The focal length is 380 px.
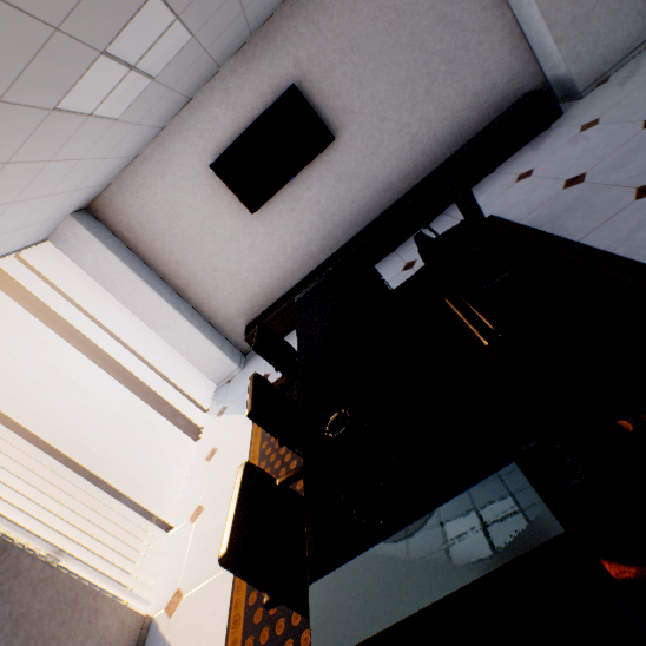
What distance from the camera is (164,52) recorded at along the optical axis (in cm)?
284

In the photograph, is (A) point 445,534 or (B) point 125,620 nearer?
(A) point 445,534

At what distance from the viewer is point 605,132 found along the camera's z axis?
11.7 ft

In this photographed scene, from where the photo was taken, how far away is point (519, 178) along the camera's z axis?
13.3 feet

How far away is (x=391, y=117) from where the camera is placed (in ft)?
15.3

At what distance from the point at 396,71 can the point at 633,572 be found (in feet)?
16.3

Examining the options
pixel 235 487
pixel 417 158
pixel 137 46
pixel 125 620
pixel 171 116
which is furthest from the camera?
pixel 417 158

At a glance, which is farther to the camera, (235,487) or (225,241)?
(225,241)

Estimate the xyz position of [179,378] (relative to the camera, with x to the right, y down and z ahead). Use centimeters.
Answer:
(-214, 81, 556)

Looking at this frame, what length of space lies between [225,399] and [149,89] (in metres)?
3.71

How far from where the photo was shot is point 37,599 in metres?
2.46

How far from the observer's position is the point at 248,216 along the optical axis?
503cm

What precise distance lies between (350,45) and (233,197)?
230 cm

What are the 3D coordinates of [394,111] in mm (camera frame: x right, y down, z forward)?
(887, -2683, 4649)

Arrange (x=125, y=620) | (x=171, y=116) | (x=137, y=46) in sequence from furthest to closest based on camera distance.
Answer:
(x=171, y=116)
(x=125, y=620)
(x=137, y=46)

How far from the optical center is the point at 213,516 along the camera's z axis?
11.1 ft

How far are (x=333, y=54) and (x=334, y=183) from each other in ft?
4.81

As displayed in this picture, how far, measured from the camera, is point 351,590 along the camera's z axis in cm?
122

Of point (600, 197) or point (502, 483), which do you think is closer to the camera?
point (502, 483)

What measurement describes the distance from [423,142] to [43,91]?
13.7 ft

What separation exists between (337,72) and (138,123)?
2404 mm

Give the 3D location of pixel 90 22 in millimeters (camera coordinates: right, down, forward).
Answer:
(-1275, -1642, 1912)

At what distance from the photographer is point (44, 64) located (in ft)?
6.25
